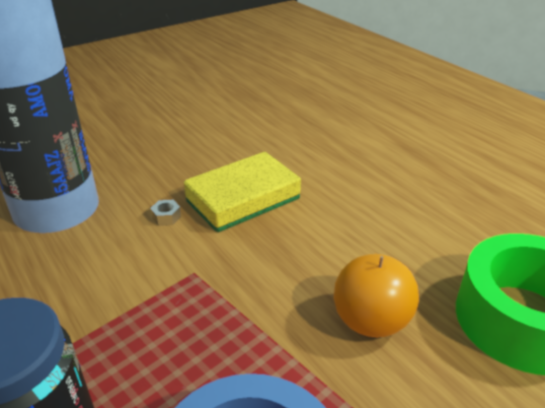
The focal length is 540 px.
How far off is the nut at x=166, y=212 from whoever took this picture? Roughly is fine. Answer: 21 inches
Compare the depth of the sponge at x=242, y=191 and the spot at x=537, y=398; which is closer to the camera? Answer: the spot at x=537, y=398
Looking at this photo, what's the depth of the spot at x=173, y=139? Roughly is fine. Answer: 27 inches
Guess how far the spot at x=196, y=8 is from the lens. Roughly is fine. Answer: 42 inches
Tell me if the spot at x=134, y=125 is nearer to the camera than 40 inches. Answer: yep
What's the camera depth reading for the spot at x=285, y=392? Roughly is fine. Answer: 13 inches
